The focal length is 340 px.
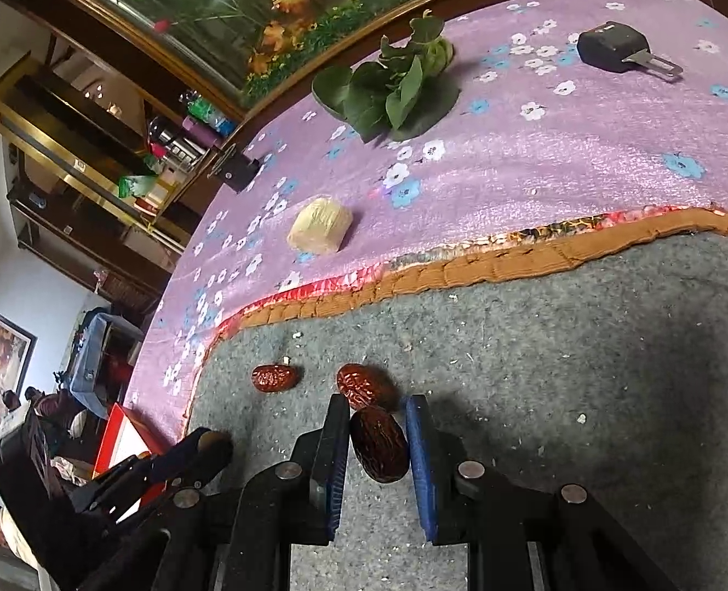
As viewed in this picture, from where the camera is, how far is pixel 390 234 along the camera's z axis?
21.2 centimetres

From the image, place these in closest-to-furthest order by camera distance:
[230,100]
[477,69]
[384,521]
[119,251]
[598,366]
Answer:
[598,366], [384,521], [477,69], [230,100], [119,251]

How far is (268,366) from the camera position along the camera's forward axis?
19.5cm

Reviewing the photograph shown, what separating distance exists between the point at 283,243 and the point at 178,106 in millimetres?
1574

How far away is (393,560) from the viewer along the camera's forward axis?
0.348 ft

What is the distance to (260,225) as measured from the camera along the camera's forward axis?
374 millimetres

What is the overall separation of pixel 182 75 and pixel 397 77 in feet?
4.70

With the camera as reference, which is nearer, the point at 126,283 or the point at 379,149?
the point at 379,149

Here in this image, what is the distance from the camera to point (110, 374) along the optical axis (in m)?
3.04

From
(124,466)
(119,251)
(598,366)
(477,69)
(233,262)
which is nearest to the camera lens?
(598,366)

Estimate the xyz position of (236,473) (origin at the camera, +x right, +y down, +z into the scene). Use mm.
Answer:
(-85, 115, 188)

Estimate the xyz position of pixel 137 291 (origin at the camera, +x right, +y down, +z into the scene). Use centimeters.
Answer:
(-283.3, -9.8, 353.5)

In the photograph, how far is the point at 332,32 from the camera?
0.98 meters

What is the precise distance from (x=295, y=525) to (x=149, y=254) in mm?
4551

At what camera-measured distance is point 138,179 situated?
167.6cm

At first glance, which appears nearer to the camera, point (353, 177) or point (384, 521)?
point (384, 521)

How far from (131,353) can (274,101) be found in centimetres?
352.9

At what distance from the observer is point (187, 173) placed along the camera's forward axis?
1586mm

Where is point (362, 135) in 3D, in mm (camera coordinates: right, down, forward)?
(-2, -143, 279)

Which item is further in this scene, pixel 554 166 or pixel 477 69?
pixel 477 69

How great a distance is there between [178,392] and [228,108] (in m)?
1.43

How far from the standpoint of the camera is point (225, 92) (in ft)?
4.09

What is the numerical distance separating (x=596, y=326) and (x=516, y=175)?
10.4 cm
